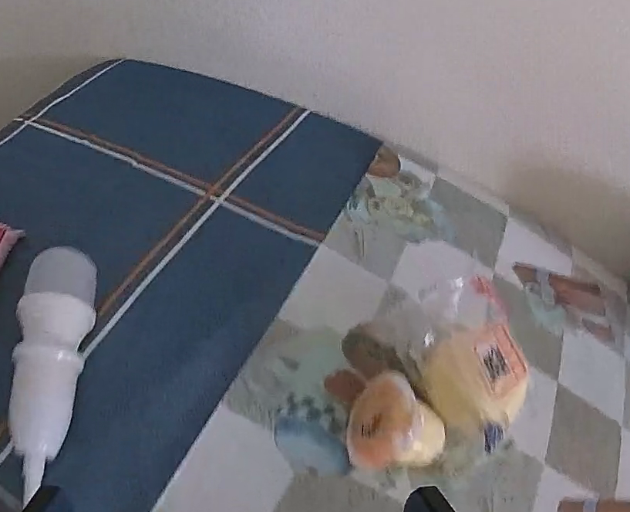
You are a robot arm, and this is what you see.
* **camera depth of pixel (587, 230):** 14.5 inches.
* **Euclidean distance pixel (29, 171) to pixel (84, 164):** 1.7 inches.
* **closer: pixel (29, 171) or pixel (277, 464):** Pixel (277, 464).
